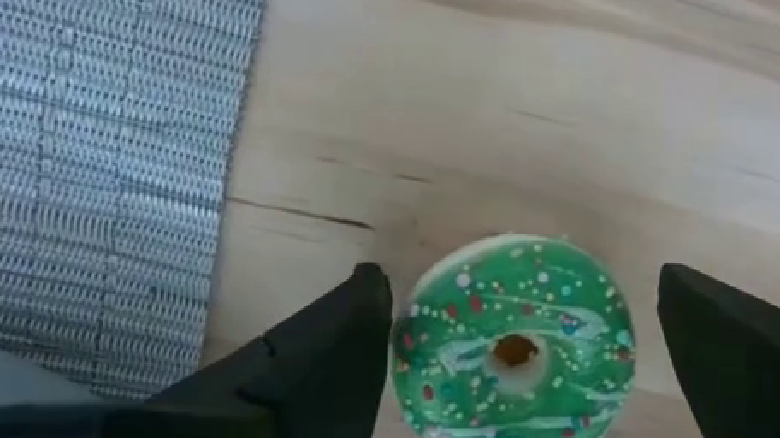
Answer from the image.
How far must the fingertips go to be at the tiny green donut?
A: 0.023 m B: 0.012 m
B

